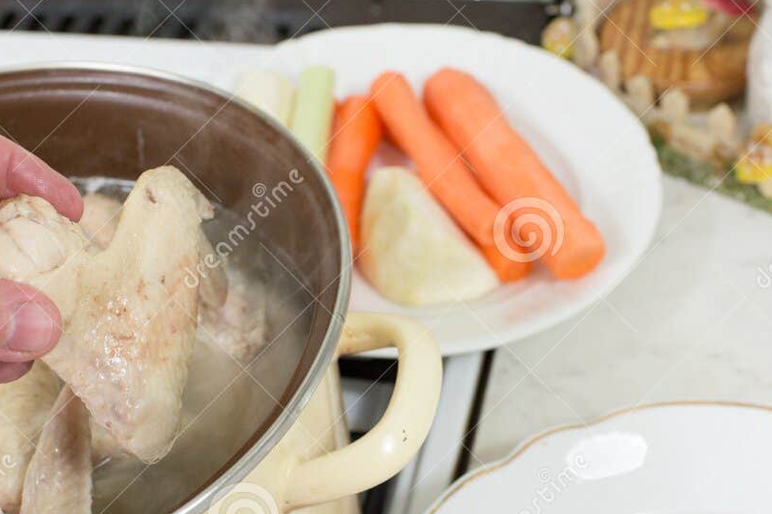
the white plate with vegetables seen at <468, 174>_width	8 inches.
